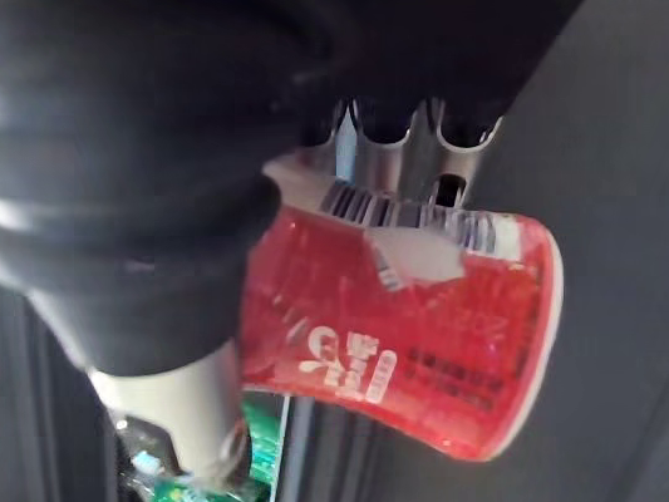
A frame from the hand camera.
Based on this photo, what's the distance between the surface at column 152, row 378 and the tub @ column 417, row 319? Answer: Roughly 0.056 m in a straight line.
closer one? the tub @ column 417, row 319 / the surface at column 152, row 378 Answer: The surface at column 152, row 378 is closer to the camera.
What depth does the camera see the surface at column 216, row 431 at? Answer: Its depth is about 0.073 m.
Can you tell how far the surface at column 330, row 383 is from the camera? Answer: I'd estimate 0.086 m.
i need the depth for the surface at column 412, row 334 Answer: The camera is 0.086 m from the surface at column 412, row 334.
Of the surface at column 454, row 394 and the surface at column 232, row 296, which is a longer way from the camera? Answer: Farther: the surface at column 454, row 394
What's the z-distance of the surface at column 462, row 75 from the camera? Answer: About 0.083 m from the camera.
